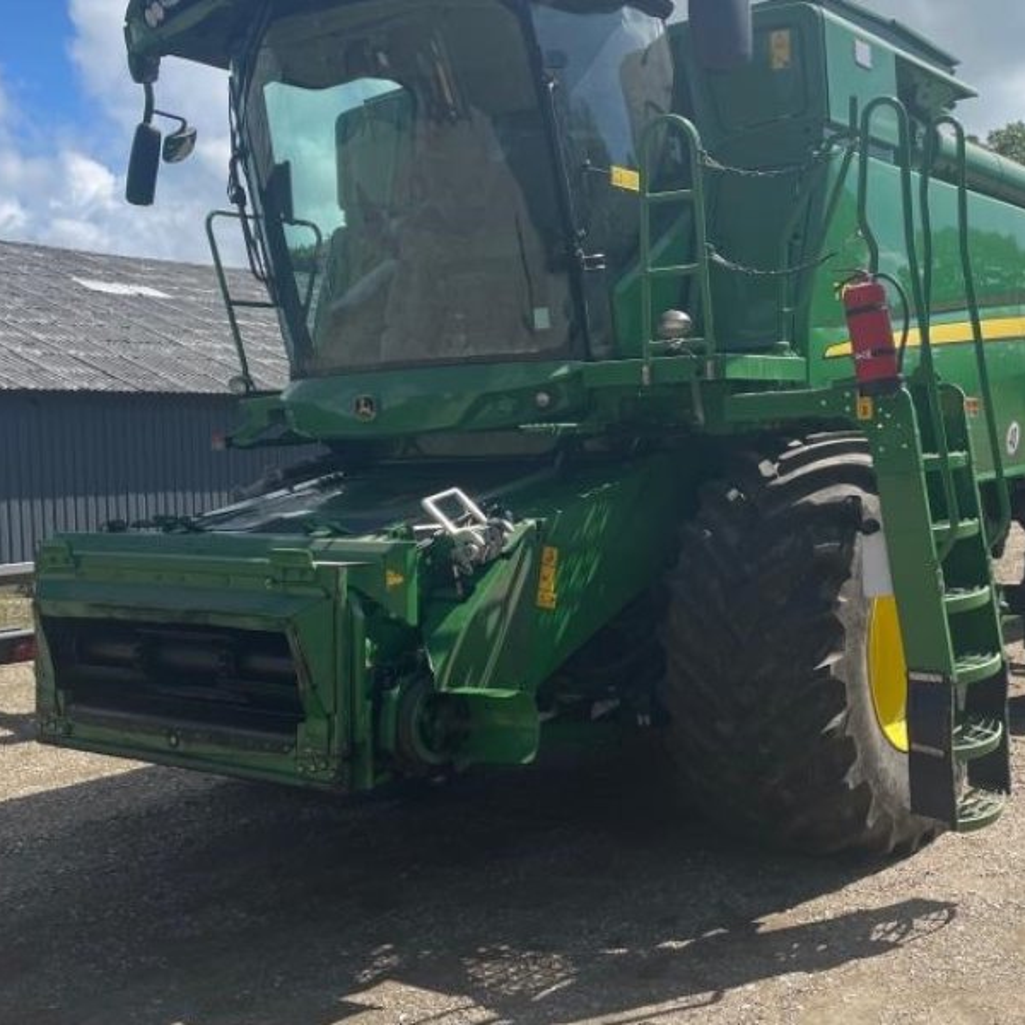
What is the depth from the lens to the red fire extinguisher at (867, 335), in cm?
460.9
